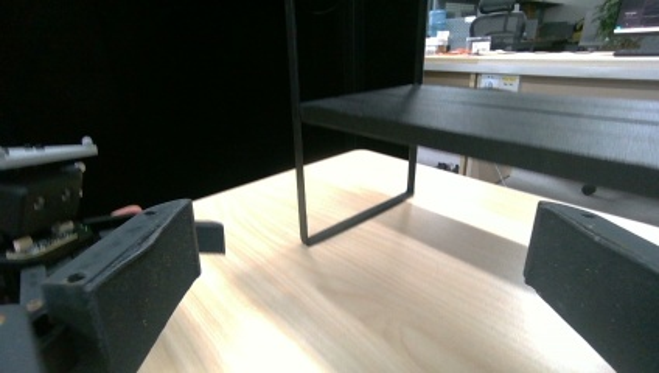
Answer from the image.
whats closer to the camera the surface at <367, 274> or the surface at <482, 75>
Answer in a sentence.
Weighing the surface at <367, 274> against the surface at <482, 75> for camera distance, the nearer is the surface at <367, 274>.
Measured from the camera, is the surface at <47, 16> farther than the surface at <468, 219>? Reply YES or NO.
YES.
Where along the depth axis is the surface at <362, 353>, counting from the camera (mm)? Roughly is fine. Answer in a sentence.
Measured from the camera, the surface at <362, 353> is 275 mm away.
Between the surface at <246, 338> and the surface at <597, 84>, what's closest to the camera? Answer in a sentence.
Of the surface at <246, 338> and the surface at <597, 84>, the one in front from the camera's view is the surface at <246, 338>.
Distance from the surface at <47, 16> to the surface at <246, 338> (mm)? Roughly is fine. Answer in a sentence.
Measured in 3D, the distance from the surface at <246, 338> to the surface at <47, 16> is 1136 mm.
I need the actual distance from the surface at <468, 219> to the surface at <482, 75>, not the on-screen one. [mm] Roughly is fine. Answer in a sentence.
The estimated distance from the surface at <482, 75> to the surface at <468, 219> is 1338 mm.
